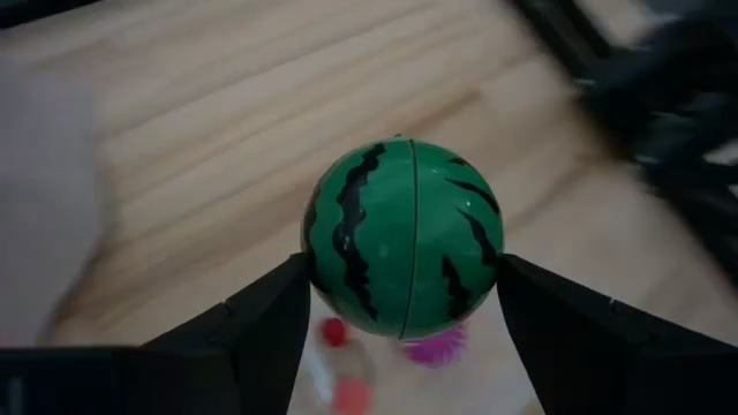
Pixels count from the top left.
From the camera, how far is the point at 188,89? Reply in plain English. Looking through the camera, the point at 188,89 is about 0.336 m away.
How far away does the melon near 401,238 sit from the point where this was shot? Reply in plain English. From the lens, the melon near 401,238 is about 0.089 m away.
Depth comparison between the point at 51,83 and the point at 310,262: which is farther? Reply in plain English. Looking at the point at 51,83 and the point at 310,262, the one further back is the point at 51,83.
Roughly how far is the melon near 401,238 from the point at 367,157 in the actual scene? Reply in plain English. The estimated distance from the point at 367,157 to the melon near 401,238 is 0.025 m.
Give me the range from the camera to the point at 72,27. Reply in plain English. The depth of the point at 72,27 is 0.327 m.
How far into the scene is the point at 377,114, counting from the camera? Reply in plain English. The distance between the camera and the point at 377,114 comes out to 0.376 m.
